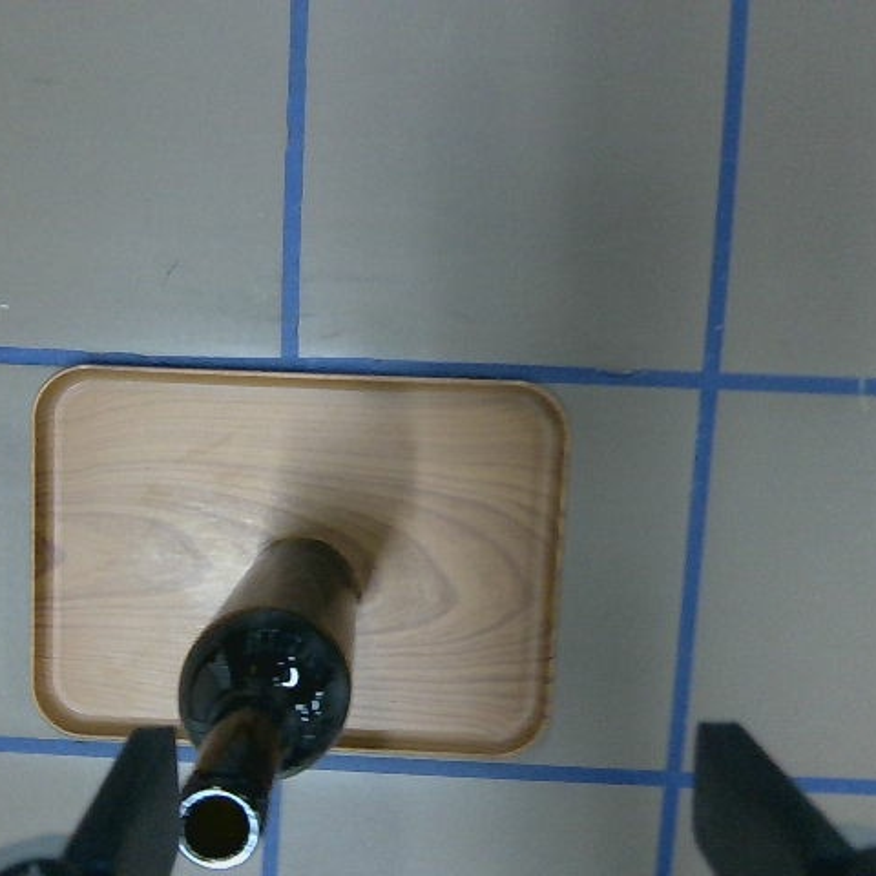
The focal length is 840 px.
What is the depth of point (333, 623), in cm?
38.0
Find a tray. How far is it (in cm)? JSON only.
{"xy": [170, 473], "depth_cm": 50.1}
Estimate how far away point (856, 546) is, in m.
0.498
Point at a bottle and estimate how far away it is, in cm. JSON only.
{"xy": [263, 698], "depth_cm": 32.7}
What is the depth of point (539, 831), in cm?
52.0
